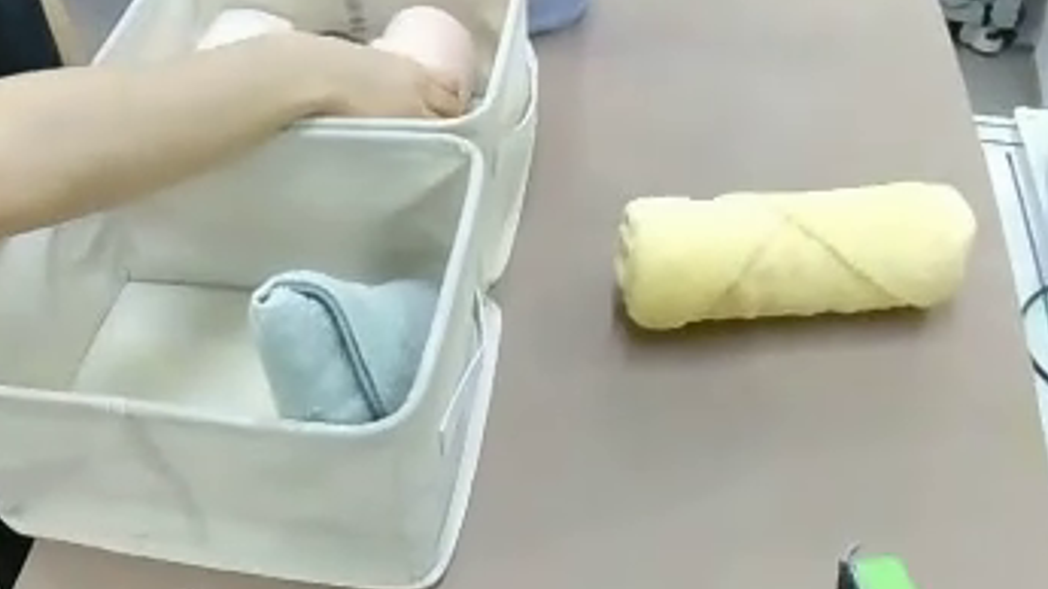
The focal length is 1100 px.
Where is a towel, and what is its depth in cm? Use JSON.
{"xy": [338, 344], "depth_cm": 49.0}
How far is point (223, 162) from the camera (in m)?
0.67
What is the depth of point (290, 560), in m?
0.58
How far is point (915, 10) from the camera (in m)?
0.92
